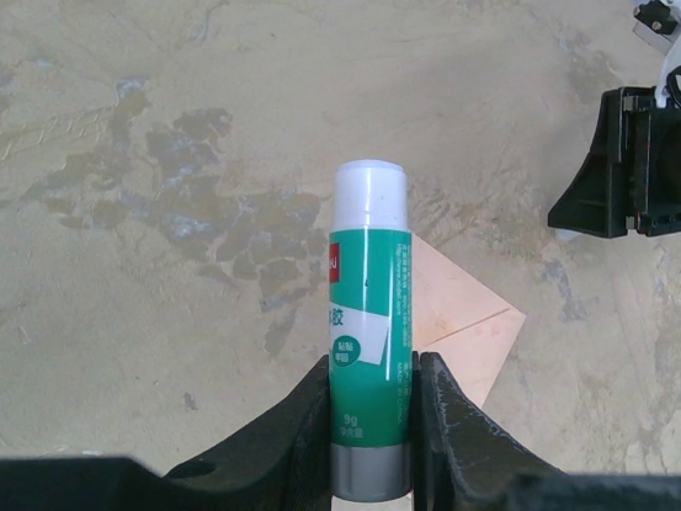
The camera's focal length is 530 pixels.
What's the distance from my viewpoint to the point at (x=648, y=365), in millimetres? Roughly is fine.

429

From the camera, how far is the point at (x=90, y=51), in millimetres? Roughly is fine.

368

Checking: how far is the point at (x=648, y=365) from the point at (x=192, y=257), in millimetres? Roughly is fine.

382

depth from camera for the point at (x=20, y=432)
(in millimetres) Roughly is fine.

291

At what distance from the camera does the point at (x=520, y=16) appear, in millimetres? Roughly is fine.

515

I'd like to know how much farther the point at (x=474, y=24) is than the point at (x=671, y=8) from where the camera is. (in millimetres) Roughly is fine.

173

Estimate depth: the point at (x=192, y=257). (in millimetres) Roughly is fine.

345

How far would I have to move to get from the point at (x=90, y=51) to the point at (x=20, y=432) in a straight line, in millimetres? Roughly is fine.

236

